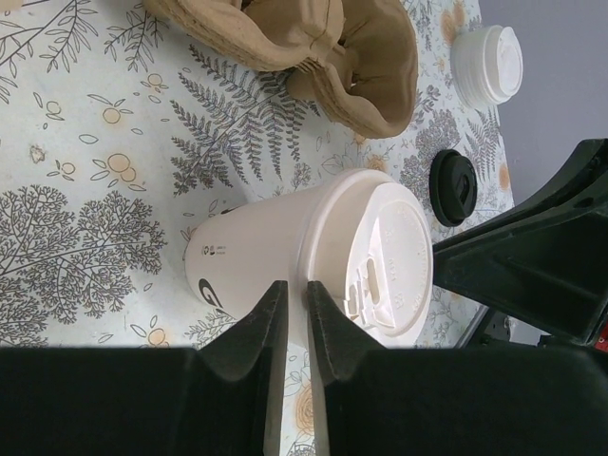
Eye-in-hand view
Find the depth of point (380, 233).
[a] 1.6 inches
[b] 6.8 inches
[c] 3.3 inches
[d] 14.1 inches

[b]

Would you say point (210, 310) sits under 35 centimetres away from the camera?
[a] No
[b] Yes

[b]

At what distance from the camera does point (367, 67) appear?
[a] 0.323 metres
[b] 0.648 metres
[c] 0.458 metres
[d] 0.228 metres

[a]

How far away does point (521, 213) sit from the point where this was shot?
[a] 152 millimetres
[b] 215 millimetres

[b]

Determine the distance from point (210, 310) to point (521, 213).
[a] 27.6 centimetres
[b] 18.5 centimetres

[b]

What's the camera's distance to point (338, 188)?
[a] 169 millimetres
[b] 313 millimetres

[a]

